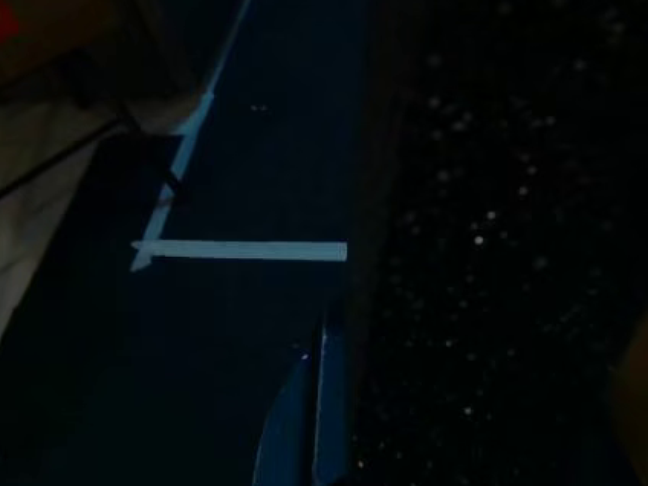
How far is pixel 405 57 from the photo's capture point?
42 mm

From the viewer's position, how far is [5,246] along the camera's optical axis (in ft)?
3.746

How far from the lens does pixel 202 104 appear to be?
1278mm

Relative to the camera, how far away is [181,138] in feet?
4.032

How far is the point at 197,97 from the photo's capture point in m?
1.294

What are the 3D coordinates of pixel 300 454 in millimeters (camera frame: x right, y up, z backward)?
(-3, -24, -73)

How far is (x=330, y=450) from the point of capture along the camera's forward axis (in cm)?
7.1

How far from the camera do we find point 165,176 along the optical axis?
1106mm

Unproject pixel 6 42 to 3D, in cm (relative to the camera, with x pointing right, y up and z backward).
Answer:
(-37.7, 24.0, -75.1)

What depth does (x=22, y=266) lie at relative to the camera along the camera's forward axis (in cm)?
110.6

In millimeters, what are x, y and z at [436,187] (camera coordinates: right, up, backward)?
(8, 4, -44)

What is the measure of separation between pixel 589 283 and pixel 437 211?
13mm

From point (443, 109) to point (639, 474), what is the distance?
0.770 m

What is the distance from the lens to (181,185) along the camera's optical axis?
1.137 meters

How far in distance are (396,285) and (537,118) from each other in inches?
0.64

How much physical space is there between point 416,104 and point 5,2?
2.699ft
